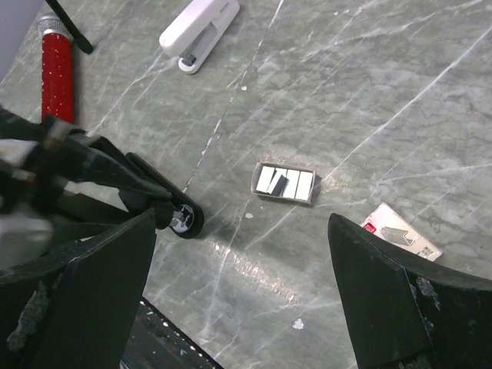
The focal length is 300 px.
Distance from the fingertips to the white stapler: 0.269m.
